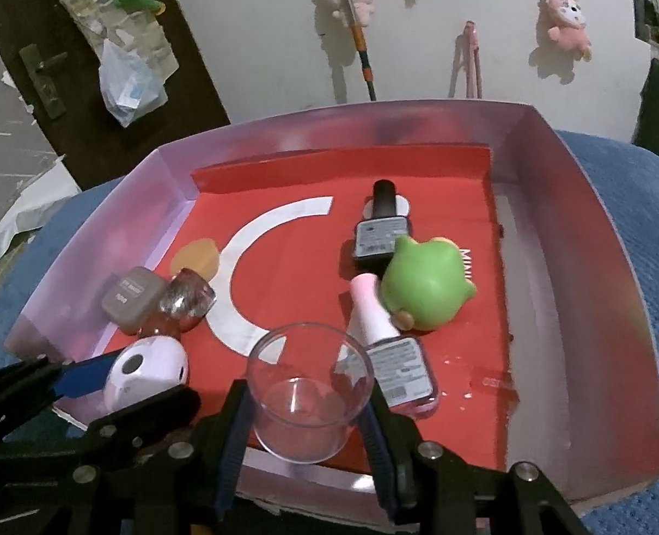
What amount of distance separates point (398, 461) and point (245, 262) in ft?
0.59

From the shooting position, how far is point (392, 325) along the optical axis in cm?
15.0

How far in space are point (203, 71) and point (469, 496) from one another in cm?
156.1

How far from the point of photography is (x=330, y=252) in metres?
0.22

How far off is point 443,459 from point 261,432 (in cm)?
6.5

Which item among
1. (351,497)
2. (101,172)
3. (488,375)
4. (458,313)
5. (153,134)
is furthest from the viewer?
(153,134)

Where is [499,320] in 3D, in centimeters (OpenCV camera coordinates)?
(8.7, 2.5, 15.3)

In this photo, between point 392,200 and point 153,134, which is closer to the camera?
point 392,200

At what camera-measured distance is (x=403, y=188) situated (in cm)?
23.7

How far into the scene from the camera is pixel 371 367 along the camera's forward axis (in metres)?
0.11

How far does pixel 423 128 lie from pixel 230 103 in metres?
1.40

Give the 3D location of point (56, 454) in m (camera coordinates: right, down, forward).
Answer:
(-0.094, 0.062, 0.072)

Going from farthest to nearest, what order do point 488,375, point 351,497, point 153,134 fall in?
point 153,134 > point 488,375 > point 351,497

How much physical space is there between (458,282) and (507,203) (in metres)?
0.11

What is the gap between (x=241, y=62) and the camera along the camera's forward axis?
3.863 feet

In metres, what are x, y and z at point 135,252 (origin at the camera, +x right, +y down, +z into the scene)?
(-0.165, -0.016, 0.251)

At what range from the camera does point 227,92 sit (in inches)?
51.22

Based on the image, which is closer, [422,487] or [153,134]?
[422,487]

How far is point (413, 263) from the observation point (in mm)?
149

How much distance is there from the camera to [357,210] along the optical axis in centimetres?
23.7

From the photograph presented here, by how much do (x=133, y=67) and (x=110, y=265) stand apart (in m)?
0.89

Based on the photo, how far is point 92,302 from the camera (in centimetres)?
20.7
